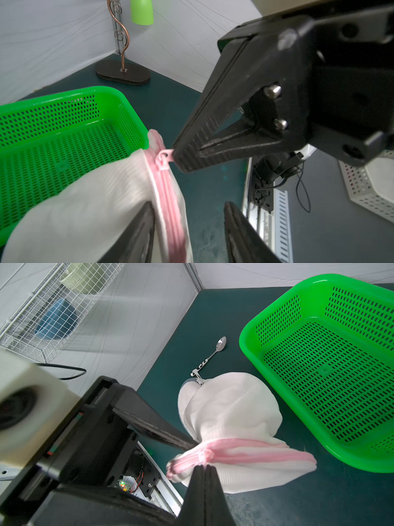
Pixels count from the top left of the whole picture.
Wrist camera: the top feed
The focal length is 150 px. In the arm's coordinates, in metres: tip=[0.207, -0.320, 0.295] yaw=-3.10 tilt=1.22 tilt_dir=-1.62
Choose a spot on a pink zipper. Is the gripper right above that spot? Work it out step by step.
Pink zipper: pixel (168, 198)
Spot straight below the gripper: (159, 251)
Gap right in the image ≈ -0.016 m, after correcting for the viewing angle (in raw pixels, the point is right of the landing spot)
Gap up in the image ≈ 0.002 m
Image right, in the arm's axes = (cos(yaw), sin(yaw)) = (cos(-3.10), sin(-3.10)) = (-0.999, -0.042)
Image up, in the arm's axes = (-sin(yaw), cos(yaw)) = (0.042, -0.999)
Move = gap right · image right + gap up · image up = -0.016 · (-0.999, -0.042) + 0.002 · (0.042, -0.999) = (0.016, -0.001) m
Target = tip + move = (0.207, -0.320) + (0.016, -0.001) = (0.223, -0.321) m
Length of the move = √(0.016² + (-0.001)²) = 0.016 m
Lined up (within 0.02 m)? 0.016 < 0.02, so yes
